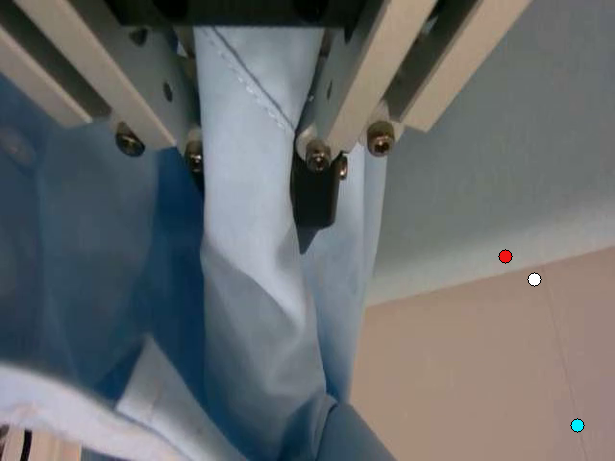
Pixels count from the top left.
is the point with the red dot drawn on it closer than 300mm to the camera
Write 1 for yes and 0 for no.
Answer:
0
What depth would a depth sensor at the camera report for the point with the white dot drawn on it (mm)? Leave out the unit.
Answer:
529
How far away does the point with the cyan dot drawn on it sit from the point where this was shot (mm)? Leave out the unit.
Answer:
463
